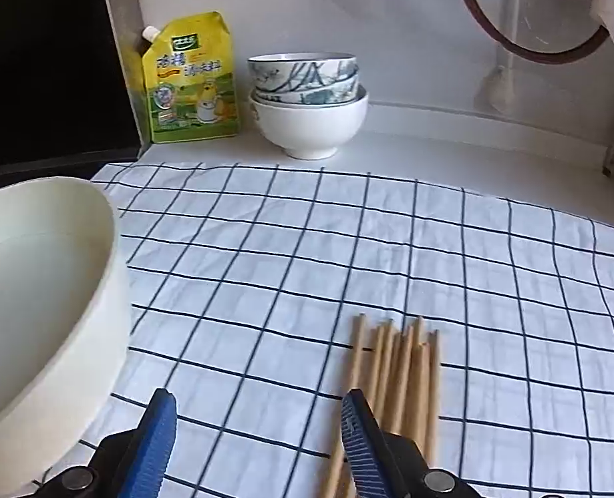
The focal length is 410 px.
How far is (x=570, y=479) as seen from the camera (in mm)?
180

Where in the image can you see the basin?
(96, 287)

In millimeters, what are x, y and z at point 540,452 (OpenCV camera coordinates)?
(146, 115, 196)

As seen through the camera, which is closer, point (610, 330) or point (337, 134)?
point (610, 330)

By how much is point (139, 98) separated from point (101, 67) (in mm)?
72

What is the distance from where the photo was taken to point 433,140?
517 millimetres

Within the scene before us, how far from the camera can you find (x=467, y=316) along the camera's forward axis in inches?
11.09

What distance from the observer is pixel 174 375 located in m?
0.245

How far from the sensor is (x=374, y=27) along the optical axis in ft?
1.490

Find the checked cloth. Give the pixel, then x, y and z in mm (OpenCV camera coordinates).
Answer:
[556,358], at (182, 71, 249)

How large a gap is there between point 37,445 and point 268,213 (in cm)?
27.5

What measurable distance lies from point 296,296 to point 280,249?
5.5 cm

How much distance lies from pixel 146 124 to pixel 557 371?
0.542 m

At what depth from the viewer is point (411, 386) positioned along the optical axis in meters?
0.232

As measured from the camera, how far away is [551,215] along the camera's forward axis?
345 mm

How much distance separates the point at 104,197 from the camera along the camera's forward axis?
268mm

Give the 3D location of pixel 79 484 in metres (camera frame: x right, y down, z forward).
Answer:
(-0.044, 0.046, 0.062)

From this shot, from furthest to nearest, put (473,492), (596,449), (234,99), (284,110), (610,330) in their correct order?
(234,99) > (284,110) > (610,330) > (596,449) > (473,492)

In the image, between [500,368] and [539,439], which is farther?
[500,368]
